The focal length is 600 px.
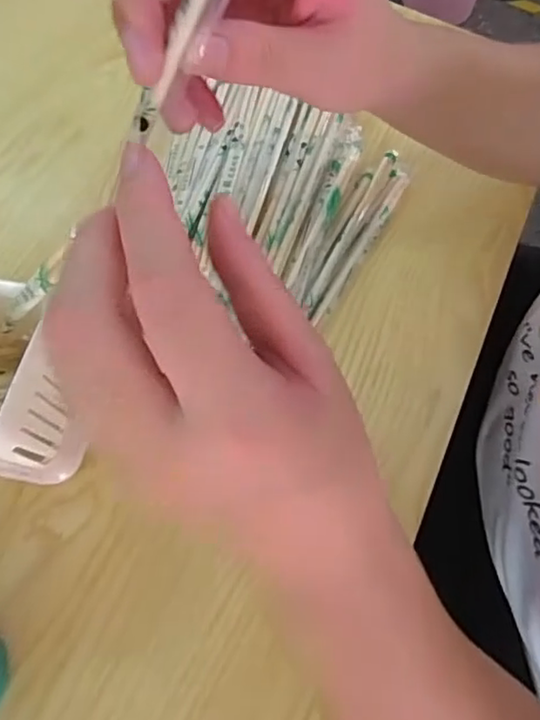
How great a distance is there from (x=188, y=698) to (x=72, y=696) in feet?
0.195

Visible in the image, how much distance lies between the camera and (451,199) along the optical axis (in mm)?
452

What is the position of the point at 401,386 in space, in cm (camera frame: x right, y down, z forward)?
(9.0, 0.8, 41.4)

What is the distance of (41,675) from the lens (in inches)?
14.99

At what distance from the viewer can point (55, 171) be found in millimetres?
459

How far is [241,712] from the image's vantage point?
0.363 meters

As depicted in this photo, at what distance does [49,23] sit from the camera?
49.5cm

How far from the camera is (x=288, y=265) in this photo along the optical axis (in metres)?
0.418

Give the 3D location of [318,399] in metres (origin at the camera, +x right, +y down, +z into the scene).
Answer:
(0.017, 0.008, 0.205)

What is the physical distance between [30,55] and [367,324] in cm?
36.6

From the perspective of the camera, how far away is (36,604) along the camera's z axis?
0.389 metres

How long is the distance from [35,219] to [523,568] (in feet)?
1.357

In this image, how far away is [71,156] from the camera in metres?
0.464

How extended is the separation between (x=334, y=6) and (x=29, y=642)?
357 millimetres

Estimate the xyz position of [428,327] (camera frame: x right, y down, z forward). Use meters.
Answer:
(0.115, -0.030, 0.427)

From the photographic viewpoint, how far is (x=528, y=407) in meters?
0.421
